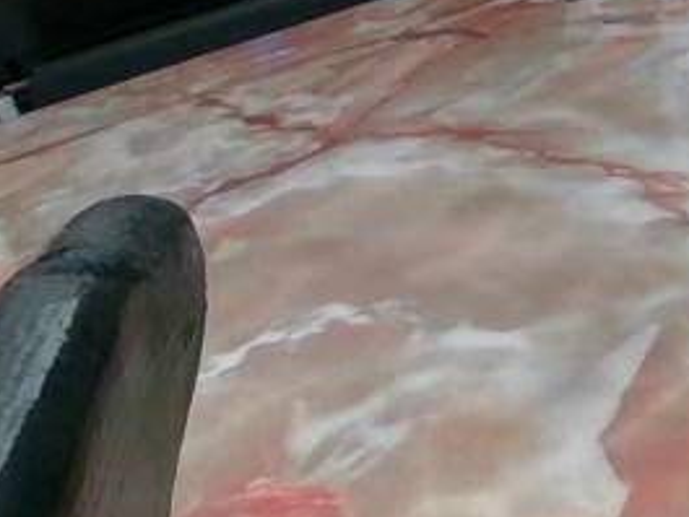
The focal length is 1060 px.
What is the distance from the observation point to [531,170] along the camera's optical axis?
0.430 metres

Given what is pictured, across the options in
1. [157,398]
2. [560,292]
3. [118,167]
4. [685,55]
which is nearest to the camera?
[157,398]

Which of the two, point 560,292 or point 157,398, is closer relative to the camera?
point 157,398

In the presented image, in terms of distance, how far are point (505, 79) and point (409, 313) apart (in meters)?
0.240

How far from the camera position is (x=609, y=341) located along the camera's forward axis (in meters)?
0.299

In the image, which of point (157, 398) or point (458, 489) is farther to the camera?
point (458, 489)

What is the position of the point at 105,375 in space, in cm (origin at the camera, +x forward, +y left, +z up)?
(6.6, 1.5, -0.8)

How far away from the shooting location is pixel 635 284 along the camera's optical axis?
0.324 m

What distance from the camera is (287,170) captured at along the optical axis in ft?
1.708

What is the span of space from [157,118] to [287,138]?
0.161 meters

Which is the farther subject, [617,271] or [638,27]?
[638,27]

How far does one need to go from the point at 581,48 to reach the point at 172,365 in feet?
1.669

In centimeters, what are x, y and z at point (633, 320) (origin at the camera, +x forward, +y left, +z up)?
(30.5, -8.4, -1.8)

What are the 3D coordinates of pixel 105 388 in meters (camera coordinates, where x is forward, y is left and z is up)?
(0.066, 0.015, -0.008)

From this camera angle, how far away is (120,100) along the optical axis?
78.5 cm

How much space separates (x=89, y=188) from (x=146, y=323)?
0.532 metres

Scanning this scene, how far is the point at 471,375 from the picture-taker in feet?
0.998

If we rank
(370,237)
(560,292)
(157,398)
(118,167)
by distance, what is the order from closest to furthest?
(157,398) → (560,292) → (370,237) → (118,167)

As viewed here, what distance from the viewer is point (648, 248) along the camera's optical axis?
342 mm

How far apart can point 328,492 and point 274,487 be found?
1.8 centimetres

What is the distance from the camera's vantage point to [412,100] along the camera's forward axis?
0.562m

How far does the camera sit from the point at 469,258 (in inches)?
14.72
